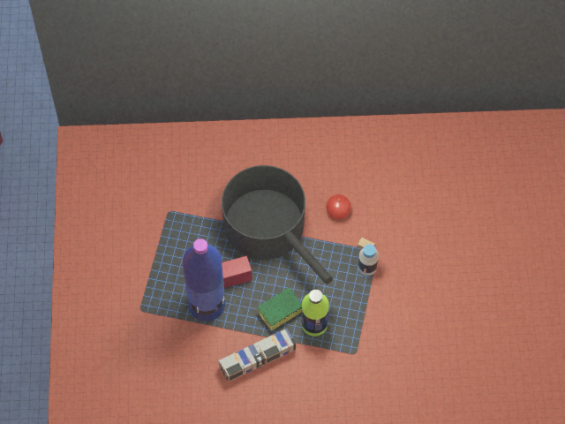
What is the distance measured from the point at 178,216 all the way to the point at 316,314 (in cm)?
47.1

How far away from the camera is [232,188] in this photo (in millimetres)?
3748

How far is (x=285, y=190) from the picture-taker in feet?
12.46

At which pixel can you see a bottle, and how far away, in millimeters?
(204, 281), 3473 millimeters

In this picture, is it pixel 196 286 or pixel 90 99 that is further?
pixel 90 99

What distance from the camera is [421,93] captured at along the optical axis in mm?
3971

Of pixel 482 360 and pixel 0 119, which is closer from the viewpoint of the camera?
pixel 482 360

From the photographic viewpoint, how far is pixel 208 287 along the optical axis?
3505mm

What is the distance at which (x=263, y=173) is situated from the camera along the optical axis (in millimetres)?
3759

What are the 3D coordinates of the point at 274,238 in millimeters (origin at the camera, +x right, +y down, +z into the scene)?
(-18, 61, 3640)

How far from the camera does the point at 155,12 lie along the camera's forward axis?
142.41 inches

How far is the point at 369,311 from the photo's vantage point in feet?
12.06

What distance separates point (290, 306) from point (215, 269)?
0.876ft

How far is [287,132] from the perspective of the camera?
3.91 meters

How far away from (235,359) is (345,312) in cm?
29.4

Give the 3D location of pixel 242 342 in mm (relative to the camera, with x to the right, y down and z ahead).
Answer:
(-94, 305, 3640)

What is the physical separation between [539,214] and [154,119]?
1.02m

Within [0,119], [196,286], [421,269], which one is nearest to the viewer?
[196,286]
